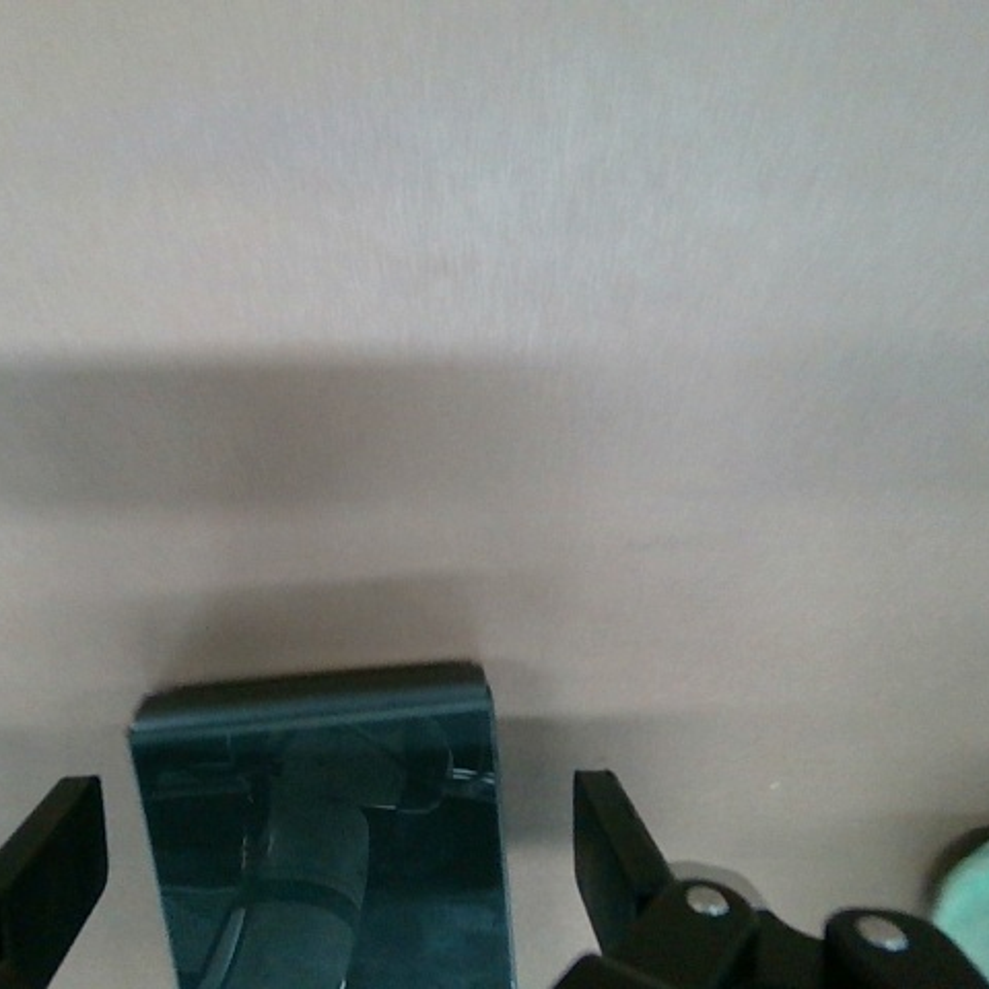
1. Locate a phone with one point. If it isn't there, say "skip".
(326, 845)
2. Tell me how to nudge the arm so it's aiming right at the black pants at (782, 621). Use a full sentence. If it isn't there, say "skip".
skip
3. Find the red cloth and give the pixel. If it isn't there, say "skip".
skip
